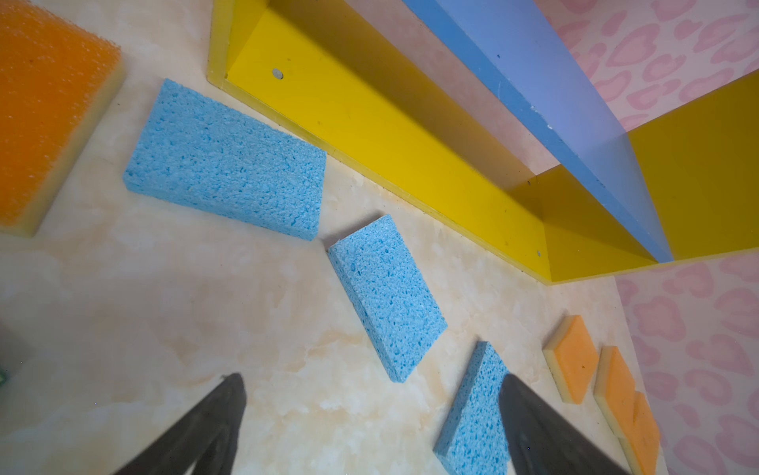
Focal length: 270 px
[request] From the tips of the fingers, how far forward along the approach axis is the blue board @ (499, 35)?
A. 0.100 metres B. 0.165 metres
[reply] B
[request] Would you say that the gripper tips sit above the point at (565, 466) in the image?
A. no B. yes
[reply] B
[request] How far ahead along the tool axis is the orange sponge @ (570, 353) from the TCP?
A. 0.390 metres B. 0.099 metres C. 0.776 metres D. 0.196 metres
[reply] D
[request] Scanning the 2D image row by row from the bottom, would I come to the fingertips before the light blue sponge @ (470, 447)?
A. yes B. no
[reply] B
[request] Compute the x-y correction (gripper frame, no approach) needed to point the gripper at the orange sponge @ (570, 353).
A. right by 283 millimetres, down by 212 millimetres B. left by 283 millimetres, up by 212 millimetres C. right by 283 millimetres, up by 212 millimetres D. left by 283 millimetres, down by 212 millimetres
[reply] A
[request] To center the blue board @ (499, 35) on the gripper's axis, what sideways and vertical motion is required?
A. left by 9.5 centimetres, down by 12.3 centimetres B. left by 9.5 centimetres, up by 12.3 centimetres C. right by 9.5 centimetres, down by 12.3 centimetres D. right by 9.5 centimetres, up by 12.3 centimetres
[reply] D
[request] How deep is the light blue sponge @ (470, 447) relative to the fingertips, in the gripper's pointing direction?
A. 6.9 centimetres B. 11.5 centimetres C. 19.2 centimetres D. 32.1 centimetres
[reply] A
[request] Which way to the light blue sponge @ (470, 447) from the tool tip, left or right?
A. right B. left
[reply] A
